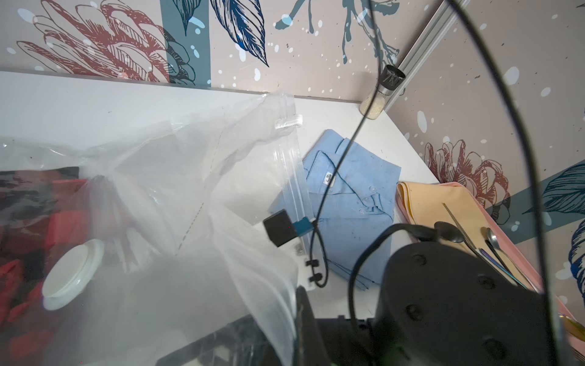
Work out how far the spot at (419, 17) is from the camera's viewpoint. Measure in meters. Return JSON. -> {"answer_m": 0.58}
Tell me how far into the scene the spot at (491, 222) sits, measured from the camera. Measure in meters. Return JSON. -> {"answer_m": 0.50}
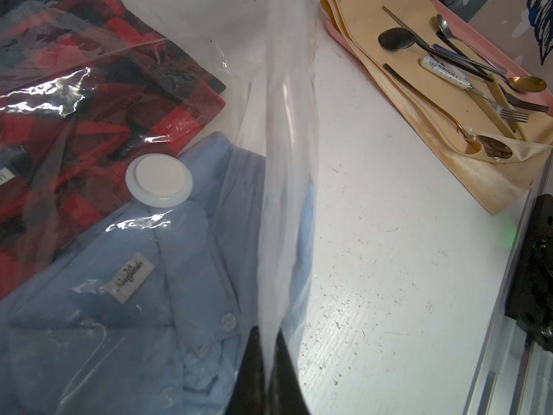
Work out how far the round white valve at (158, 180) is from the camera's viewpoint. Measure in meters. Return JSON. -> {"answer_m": 0.17}
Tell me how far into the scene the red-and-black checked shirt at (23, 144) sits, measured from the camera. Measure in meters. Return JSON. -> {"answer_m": 0.15}
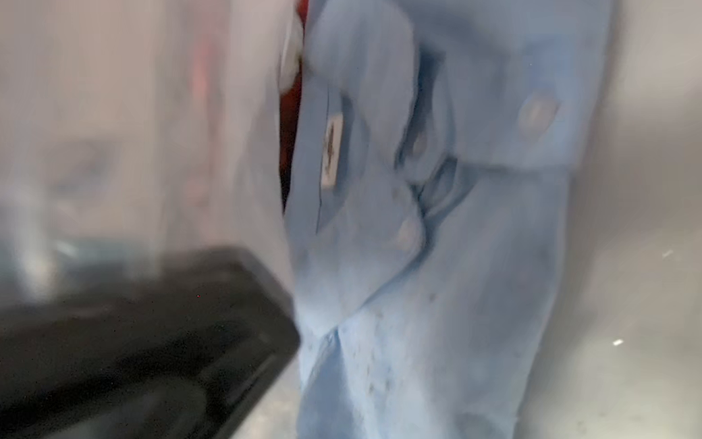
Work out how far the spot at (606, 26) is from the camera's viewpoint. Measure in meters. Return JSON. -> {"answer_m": 0.12}
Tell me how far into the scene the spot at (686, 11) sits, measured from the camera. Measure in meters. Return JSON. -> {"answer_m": 0.11}
